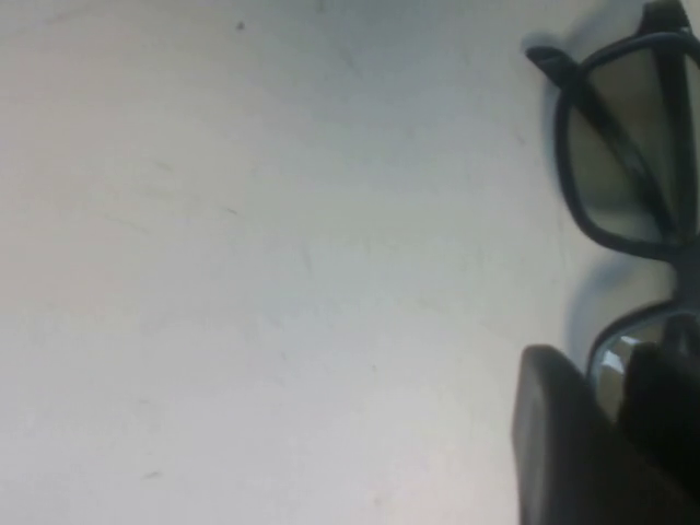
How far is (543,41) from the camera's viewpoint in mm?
205

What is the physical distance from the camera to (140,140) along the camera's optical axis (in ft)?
0.669

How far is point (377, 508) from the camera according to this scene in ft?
0.760

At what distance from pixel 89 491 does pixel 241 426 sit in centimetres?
5.5

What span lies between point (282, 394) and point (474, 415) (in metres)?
0.065

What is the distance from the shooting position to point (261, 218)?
0.693 ft

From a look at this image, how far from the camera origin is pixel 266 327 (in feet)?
0.715

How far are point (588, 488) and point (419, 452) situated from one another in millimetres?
163

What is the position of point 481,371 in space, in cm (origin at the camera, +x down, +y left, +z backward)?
(3.2, -4.5, -22.4)

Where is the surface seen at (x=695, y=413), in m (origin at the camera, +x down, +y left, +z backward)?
(0.020, -0.050, -0.097)

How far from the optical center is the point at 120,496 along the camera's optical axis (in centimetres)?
22.4

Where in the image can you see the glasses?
[623,164]

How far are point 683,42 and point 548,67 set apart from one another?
40 mm

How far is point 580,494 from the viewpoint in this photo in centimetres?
6.7

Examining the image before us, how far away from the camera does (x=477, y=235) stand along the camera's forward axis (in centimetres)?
21.6
